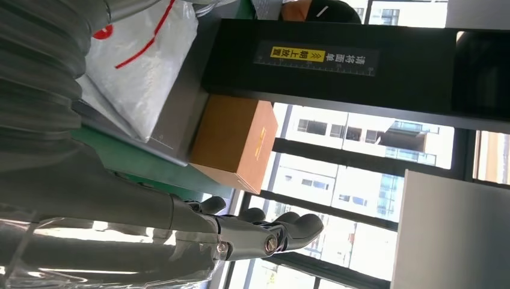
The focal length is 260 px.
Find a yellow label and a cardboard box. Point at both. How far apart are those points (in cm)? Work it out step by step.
Yellow label: pixel (280, 52), depth ~ 45.0 cm
Cardboard box: pixel (234, 141), depth ~ 50.2 cm
Difference across the image ~ 17.4 cm
Depth difference = 50.2 - 45.0 = 5.2 cm
Distance = sqrt(difference across the image**2 + depth difference**2) = sqrt(17.4**2 + 5.2**2) = 18.2 cm
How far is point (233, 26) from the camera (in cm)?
48.3
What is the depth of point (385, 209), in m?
2.150
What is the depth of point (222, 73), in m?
0.468
